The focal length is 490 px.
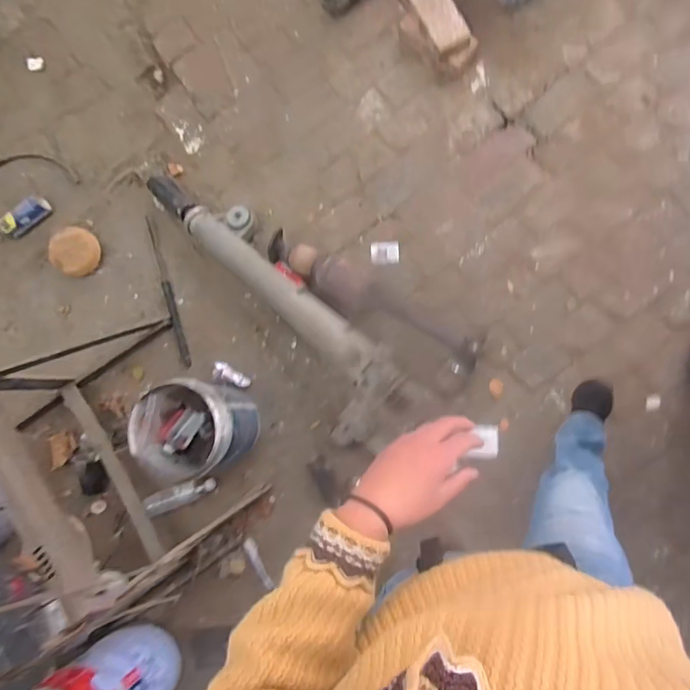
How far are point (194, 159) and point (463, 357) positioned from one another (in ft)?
3.555

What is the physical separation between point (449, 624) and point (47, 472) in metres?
1.539

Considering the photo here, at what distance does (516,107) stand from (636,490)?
3.920 ft

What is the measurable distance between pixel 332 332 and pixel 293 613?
1044 millimetres

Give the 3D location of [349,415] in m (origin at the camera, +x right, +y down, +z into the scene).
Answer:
(0.021, 0.191, 1.302)

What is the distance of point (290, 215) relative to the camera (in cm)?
156.0

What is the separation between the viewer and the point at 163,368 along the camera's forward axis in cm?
157.7

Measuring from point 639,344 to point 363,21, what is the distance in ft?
4.274

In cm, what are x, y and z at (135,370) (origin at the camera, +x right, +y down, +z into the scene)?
(-63.5, 8.5, 160.7)

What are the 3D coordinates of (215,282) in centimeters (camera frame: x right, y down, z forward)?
(-38.1, -18.6, 155.8)

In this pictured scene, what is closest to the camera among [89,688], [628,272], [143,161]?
[89,688]

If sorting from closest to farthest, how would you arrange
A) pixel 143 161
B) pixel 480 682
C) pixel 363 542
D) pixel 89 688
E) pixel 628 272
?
pixel 480 682, pixel 363 542, pixel 89 688, pixel 628 272, pixel 143 161

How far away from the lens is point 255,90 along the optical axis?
5.432 feet

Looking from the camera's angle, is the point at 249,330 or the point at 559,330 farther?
the point at 249,330

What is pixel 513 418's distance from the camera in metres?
1.372

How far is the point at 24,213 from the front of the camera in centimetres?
172.0

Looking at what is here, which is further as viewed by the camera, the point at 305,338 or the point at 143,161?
the point at 143,161

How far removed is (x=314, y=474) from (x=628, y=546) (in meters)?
0.937

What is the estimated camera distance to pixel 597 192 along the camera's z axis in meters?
1.372

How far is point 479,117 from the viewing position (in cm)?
146.9

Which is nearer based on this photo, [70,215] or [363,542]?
[363,542]

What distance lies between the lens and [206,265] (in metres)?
1.576

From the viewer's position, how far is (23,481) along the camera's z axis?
1072 mm
